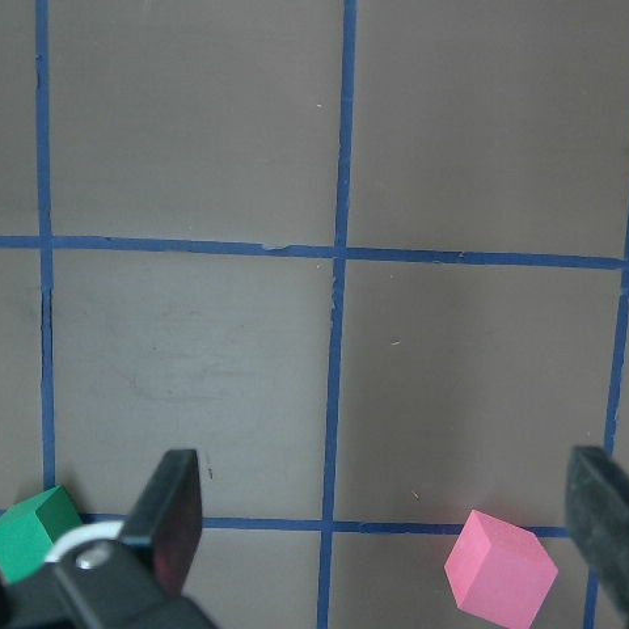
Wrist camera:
To extend this photo's scene beyond the pink cube located at (501, 570), continuing away from the gripper, should I add canvas on the left or right edge?
Right.
Does moving the green cube located at (20, 537) a short way to the right in the image take it farther from the pink cube located at (501, 570)?
No.
Compared with the spot now at the image centre, does the green cube located at (20, 537) slip out of the picture earlier or later when the camera turns left?
Later.
